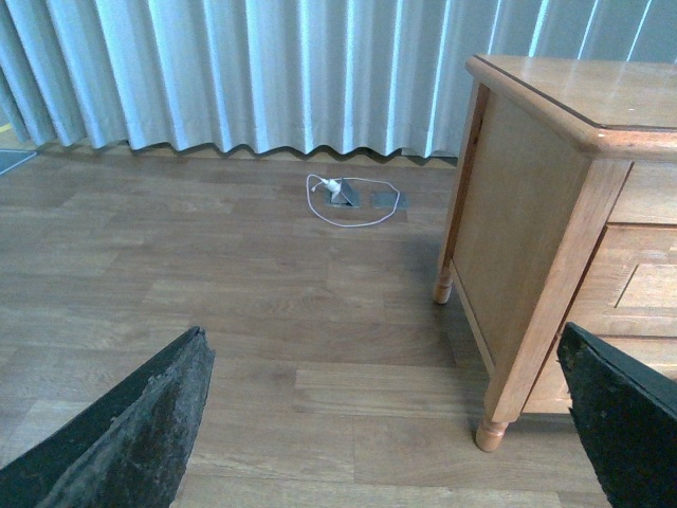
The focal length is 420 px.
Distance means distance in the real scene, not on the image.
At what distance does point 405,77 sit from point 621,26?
70.3cm

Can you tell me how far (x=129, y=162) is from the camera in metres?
1.657

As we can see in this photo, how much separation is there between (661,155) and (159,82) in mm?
1626

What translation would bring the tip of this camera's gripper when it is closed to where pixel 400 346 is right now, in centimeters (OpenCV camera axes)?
(11.7, 15.9, 76.4)

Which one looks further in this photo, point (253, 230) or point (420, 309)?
point (253, 230)

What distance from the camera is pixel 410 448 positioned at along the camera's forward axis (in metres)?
0.671

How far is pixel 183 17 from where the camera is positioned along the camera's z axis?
1427mm

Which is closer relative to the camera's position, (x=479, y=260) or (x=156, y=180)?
(x=479, y=260)

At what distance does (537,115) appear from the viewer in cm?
44.1

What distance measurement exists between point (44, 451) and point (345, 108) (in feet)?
5.378

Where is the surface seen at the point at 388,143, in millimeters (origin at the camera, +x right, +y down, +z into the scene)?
(201, -465, 1682)

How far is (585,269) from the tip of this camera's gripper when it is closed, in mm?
430

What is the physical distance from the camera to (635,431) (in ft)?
0.247

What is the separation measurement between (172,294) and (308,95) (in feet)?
3.090

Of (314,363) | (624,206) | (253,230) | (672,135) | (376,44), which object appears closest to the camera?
(672,135)

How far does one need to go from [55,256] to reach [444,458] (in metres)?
1.055

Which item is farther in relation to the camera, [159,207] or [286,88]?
[286,88]

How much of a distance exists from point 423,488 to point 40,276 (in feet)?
3.249

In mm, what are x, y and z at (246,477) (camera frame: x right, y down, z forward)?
(-136, 323, 622)

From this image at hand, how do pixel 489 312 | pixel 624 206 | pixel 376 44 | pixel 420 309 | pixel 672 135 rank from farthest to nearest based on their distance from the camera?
pixel 376 44 > pixel 420 309 > pixel 489 312 > pixel 624 206 > pixel 672 135

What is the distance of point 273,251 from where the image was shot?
3.774ft

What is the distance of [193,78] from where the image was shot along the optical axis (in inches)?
61.22

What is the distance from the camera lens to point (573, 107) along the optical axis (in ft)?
1.327

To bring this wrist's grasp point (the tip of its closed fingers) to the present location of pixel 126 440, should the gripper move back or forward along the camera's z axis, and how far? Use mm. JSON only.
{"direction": "back", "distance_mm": 32}

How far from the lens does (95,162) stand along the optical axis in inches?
64.91

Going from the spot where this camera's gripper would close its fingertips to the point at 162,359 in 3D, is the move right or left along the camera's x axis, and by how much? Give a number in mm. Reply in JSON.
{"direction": "left", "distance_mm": 45}

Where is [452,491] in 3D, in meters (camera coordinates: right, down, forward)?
(0.166, 0.339, 0.612)
